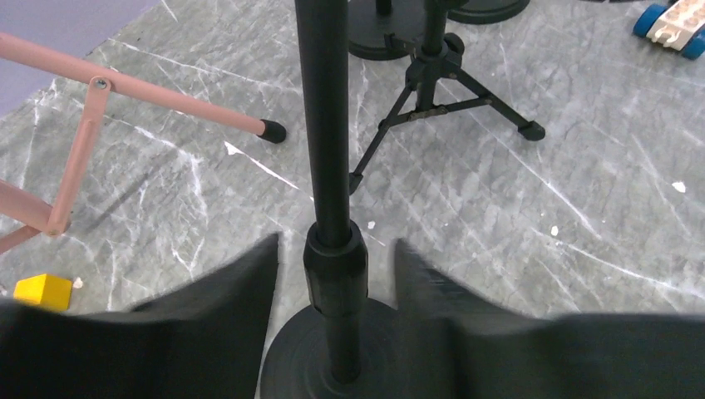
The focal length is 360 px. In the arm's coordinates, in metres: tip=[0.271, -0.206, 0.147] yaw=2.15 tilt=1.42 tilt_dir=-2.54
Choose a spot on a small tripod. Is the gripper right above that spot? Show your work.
Small tripod: at (436, 51)
Where the gripper would land: (336, 243)
Error right in the image ≈ 0.059 m
Error up in the image ≈ 0.158 m
Image right, in the arm's axes = (cos(yaw), sin(yaw)) = (cos(2.15), sin(2.15)) = (-0.547, 0.837)
Image up, in the arm's axes = (-sin(yaw), cos(yaw)) = (-0.837, -0.547)
Move = error right × image right + error up × image up = 0.059 × (-0.547, 0.837) + 0.158 × (-0.837, -0.547) = (-0.165, -0.037) m
Target = tip + move = (0.271, -0.206) + (-0.165, -0.037) = (0.106, -0.243) m
Distance to move = √((-0.165)² + (-0.037)²) = 0.169 m
Lined up (within 0.02 m)? 0.169 ≥ 0.02, so no
